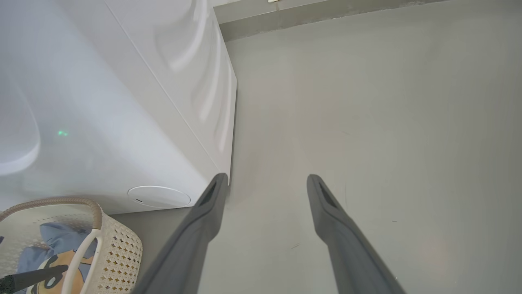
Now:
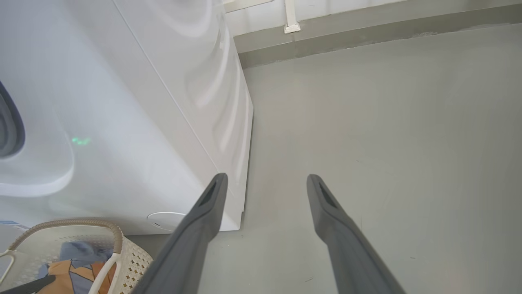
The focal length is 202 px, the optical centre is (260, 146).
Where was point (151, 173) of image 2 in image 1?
[124, 142]
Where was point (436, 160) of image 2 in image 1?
[418, 128]
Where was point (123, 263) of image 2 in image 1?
[104, 240]
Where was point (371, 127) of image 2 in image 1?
[355, 97]
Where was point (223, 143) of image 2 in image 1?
[203, 113]
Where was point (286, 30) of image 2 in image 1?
[270, 0]
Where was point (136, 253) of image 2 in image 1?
[119, 230]
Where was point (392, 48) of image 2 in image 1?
[378, 18]
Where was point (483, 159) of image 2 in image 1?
[463, 126]
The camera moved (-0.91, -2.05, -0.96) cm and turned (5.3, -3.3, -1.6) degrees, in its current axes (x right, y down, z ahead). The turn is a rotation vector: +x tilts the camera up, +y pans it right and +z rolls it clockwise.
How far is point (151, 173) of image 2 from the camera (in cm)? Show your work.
Same point in image 1: (124, 142)
Lens distortion: small
Corrected for the turn = (124, 142) rotated by (-5.3, 3.3, 1.6) degrees = (140, 157)
Disparity in y = 157 - 173 = -16 px
Pixels from centre = 157 - 146 = 11 px
Depth = (focal length × move down - pixels from centre × move ahead) / disparity = (202 × (-2.05) - 11 × (-0.96)) / (-16) = (-414.1 - (-10.56)) / (-16) = -403.54 / (-16) = 25.2 cm
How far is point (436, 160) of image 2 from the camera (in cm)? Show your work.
Same point in image 1: (418, 128)
Lens distortion: small
Corrected for the turn = (418, 128) rotated by (-5.3, 3.3, 1.6) degrees = (437, 151)
Disparity in y = 151 - 160 = -9 px, too small to triangulate
Depth by eye ≈ 40.7 cm
